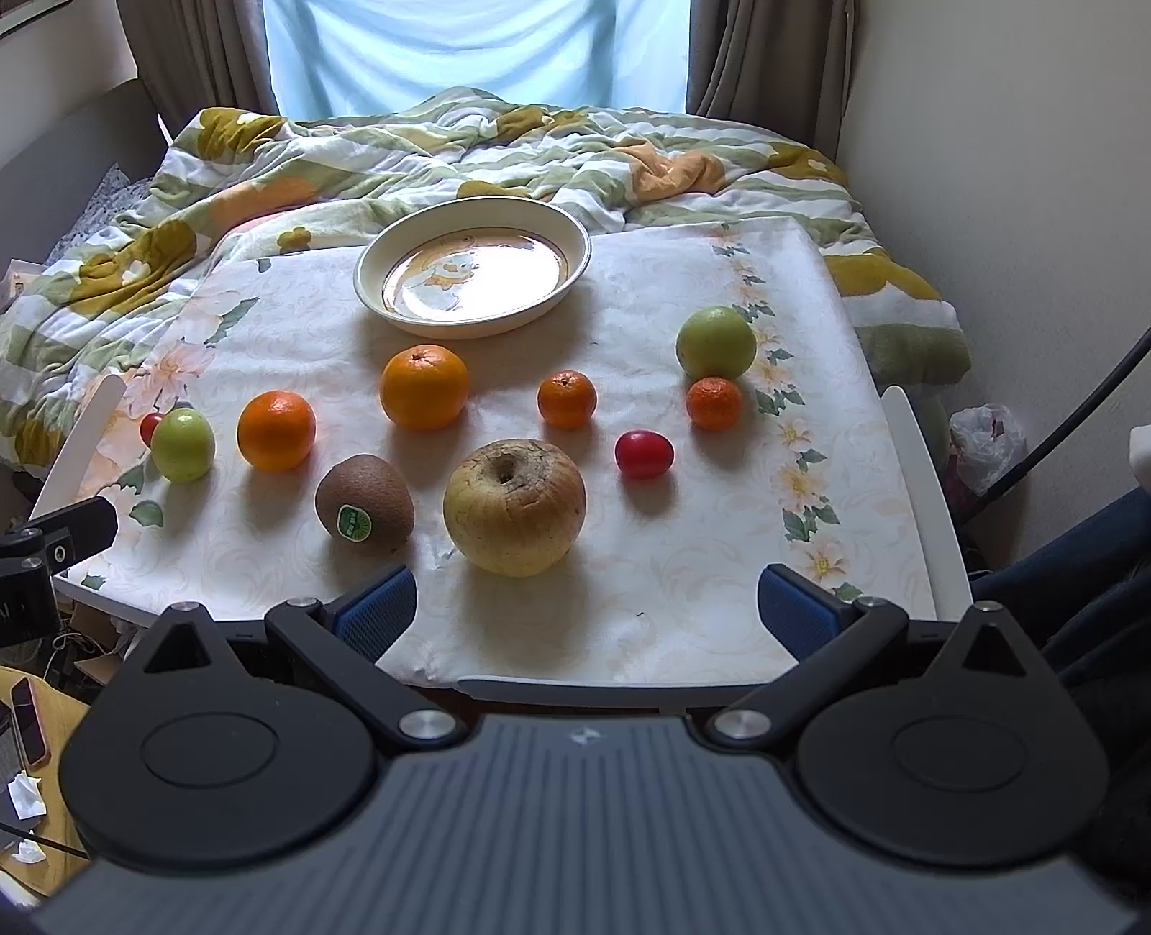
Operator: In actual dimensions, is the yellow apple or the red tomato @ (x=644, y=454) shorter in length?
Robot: The red tomato.
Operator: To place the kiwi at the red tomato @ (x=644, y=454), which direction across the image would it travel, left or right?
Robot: Right.
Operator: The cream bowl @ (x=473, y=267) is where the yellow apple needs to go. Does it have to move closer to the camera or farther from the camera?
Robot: Farther.
